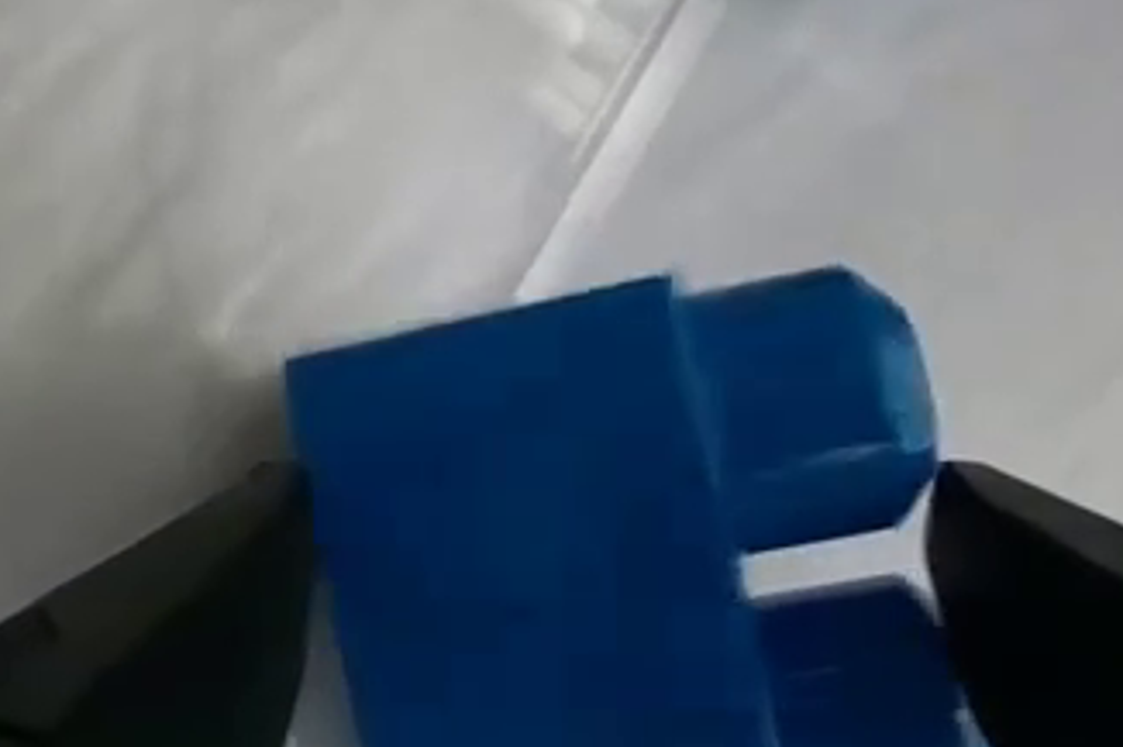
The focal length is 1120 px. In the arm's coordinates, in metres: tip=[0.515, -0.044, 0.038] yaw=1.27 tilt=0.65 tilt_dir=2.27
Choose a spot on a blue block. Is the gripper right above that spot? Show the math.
Blue block: at (590, 593)
Going straight down, the gripper lands at: (610, 527)
Offset right in the picture ≈ -0.005 m
Offset up in the picture ≈ -0.006 m
Picture right, in the arm's axes = (cos(yaw), sin(yaw)) = (cos(1.27), sin(1.27)) = (0.296, 0.955)
Picture up, in the arm's axes = (-sin(yaw), cos(yaw)) = (-0.955, 0.296)
Move = offset right · picture right + offset up · picture up = -0.005 · (0.296, 0.955) + (-0.006) · (-0.955, 0.296) = (0.004, -0.007) m
New position = tip + move = (0.515, -0.044) + (0.004, -0.007) = (0.519, -0.051) m
Distance to move = √(0.004² + (-0.007)²) = 0.008 m
Lined up (within 0.02 m)? 0.008 < 0.02, so yes
